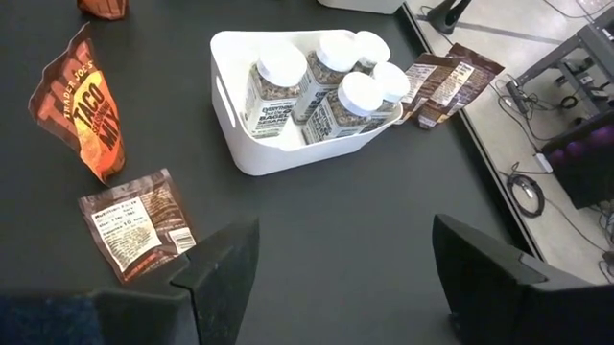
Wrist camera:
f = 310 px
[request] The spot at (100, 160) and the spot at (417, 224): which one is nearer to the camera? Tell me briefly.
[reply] The spot at (100, 160).
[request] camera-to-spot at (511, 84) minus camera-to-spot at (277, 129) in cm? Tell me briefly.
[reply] 197.9 centimeters more distance.
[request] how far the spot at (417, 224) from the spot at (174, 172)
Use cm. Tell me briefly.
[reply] It comes to 30.0 centimeters.
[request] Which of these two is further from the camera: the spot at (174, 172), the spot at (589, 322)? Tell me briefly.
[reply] The spot at (174, 172) is farther.
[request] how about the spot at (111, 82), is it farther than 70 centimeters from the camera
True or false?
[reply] false
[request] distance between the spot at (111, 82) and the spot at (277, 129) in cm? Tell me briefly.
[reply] Looks like 18.7 centimeters.
